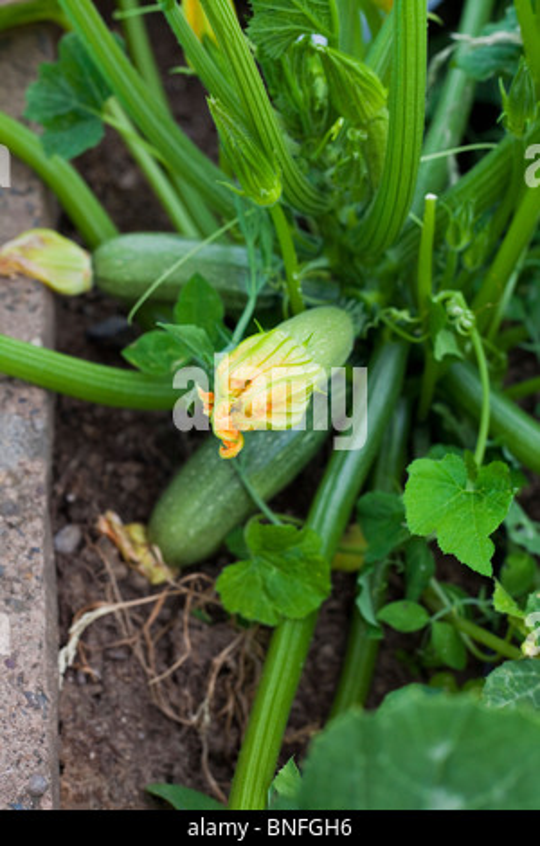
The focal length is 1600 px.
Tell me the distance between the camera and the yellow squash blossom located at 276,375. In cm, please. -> 83.2
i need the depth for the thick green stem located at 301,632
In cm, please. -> 93.3
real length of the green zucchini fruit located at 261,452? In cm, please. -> 19.0
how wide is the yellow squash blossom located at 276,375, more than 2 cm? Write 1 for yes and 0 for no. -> 1
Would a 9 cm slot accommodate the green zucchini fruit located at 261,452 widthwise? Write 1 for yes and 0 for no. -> 1
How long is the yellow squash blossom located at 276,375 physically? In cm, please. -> 9.2
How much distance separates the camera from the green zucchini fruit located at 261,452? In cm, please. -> 98.5
